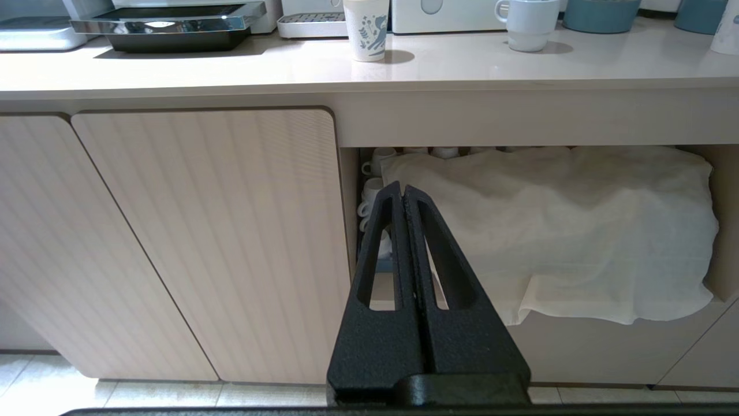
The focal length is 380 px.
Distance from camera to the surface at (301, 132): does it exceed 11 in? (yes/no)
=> Yes
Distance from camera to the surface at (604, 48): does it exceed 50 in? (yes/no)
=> No
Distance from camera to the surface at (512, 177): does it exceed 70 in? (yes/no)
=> No
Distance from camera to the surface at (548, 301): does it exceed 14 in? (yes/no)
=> Yes
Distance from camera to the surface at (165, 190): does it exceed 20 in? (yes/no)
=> Yes
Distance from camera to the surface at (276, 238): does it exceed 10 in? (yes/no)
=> Yes
